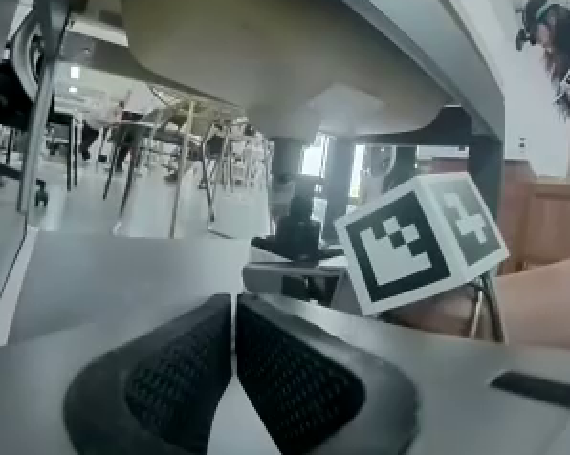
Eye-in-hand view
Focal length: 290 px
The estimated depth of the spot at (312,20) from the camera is nineteen centimetres.
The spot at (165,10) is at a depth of eighteen centimetres.
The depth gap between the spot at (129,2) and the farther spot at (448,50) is four centimetres.
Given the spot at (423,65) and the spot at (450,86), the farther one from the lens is the spot at (450,86).
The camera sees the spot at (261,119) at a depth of thirty-five centimetres.
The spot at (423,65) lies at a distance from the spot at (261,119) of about twenty centimetres.
